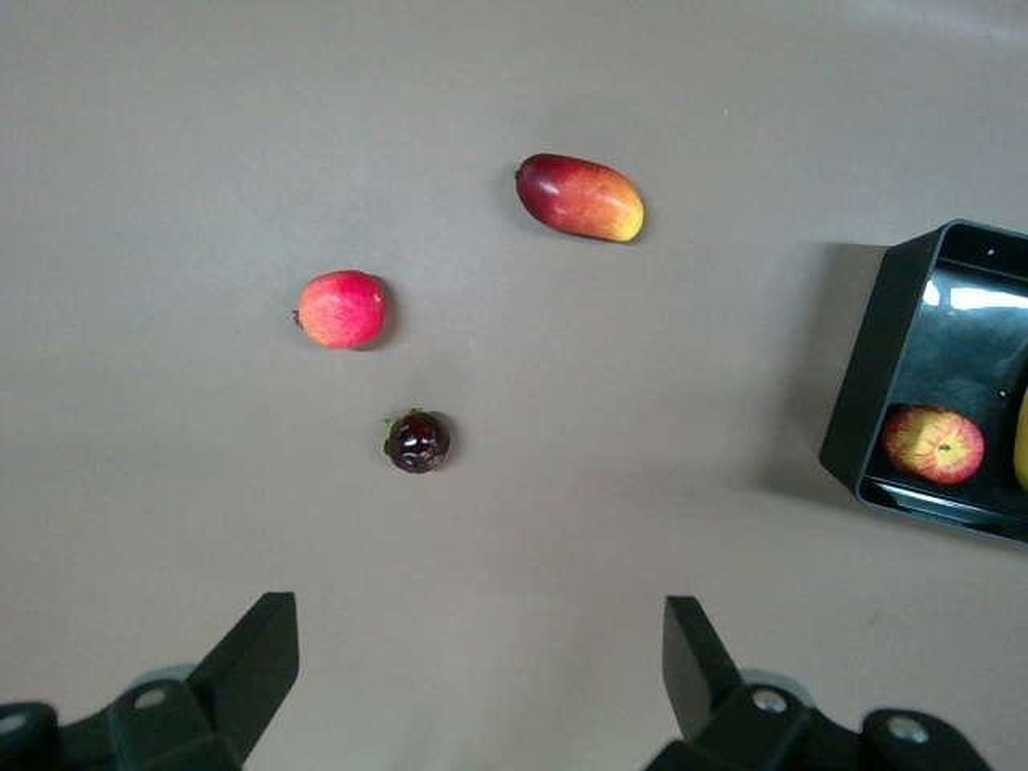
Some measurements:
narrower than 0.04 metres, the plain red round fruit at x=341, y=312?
No.

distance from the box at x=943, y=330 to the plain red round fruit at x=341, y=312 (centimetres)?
I get 57.1 centimetres.

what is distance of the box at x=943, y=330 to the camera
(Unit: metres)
Roughly 0.595 metres.

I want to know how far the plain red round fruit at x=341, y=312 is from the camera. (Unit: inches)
Looks like 22.1 inches.

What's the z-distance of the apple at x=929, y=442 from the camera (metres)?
Roughly 0.544 metres.

